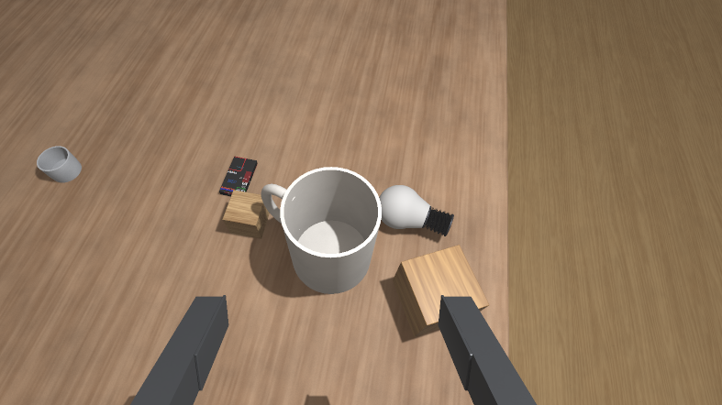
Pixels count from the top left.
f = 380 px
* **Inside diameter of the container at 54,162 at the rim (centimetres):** 3 cm
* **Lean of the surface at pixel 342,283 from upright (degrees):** 0°
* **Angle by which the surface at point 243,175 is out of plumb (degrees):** 89°
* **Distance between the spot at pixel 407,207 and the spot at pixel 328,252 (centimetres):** 10 cm
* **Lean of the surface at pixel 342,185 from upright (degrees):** 0°
